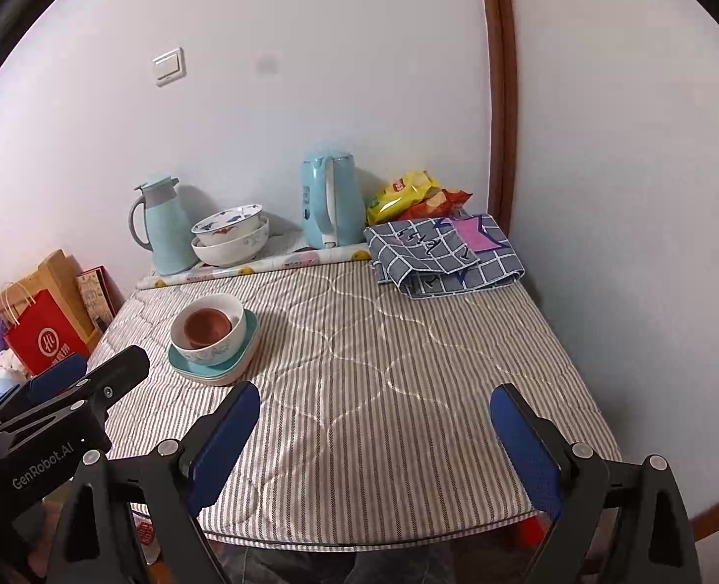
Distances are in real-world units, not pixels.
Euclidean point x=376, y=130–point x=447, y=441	66.0 cm
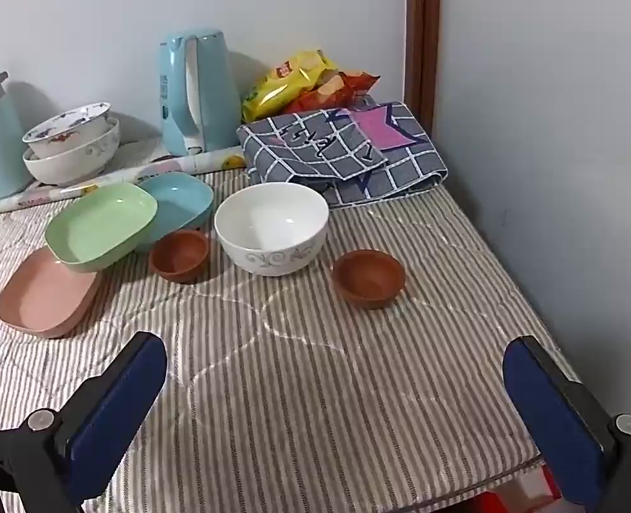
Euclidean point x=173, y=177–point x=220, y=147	11.0 cm
